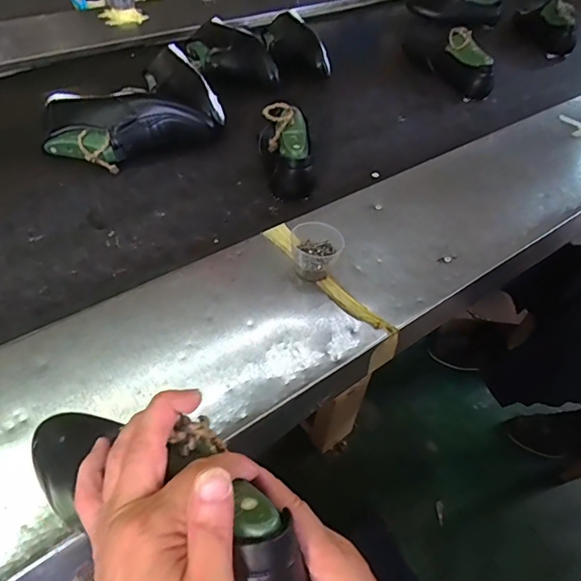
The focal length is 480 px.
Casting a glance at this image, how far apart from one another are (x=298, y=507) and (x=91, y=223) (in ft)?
1.80

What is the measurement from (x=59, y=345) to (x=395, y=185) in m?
0.52

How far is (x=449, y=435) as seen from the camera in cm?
125.6

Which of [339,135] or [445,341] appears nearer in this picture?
[339,135]

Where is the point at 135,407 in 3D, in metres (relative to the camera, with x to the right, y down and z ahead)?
(-0.149, 0.112, 0.465)

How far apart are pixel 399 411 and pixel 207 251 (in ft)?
2.65

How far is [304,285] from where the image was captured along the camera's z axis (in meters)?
0.59

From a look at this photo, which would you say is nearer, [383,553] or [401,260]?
[401,260]

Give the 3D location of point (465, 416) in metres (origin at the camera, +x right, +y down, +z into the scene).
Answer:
(0.465, 0.334, 1.284)

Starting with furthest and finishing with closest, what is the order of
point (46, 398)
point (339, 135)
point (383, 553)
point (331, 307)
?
point (383, 553) → point (339, 135) → point (331, 307) → point (46, 398)

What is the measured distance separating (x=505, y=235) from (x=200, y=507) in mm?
619

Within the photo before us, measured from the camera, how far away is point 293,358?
1.694 feet

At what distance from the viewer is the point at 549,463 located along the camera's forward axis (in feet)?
3.89

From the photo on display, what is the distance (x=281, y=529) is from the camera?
0.26 meters

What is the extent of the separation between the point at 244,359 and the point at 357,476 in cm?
75.5

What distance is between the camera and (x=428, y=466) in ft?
3.94

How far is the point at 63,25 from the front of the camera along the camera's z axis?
1.20 metres

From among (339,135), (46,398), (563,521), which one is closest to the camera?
(46,398)

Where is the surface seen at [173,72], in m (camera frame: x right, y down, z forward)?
(-0.222, -0.417, 0.921)

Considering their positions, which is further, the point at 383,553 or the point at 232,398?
the point at 383,553

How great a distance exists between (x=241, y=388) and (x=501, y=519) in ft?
3.17

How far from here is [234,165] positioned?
822 mm

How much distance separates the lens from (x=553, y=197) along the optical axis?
764 mm
